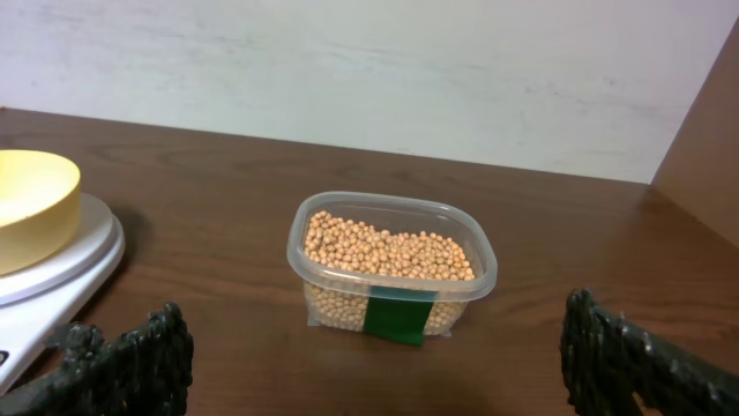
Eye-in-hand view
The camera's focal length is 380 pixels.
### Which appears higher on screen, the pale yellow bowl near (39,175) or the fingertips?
the pale yellow bowl near (39,175)

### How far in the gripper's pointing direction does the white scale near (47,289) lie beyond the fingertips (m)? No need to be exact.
0.14

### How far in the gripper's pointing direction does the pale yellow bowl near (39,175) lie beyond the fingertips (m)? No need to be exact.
0.21

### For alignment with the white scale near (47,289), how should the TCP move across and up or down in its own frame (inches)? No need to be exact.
9 to the left / 4 down

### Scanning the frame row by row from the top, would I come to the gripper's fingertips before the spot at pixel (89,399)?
yes

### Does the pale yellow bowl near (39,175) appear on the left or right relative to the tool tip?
left

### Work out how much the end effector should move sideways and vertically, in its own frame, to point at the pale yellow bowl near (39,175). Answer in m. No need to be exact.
0.27 to the left / 0.03 down

